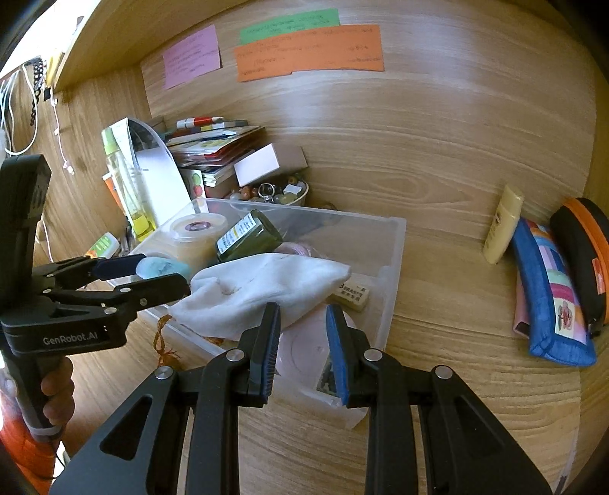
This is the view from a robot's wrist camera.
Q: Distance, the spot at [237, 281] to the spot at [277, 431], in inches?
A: 4.7 in
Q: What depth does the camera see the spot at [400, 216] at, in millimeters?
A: 310 mm
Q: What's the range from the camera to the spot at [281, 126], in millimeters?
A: 304 mm
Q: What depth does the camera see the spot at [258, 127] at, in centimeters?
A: 31.2 cm
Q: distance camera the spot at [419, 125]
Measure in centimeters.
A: 22.5 cm
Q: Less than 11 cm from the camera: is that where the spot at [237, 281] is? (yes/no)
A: No
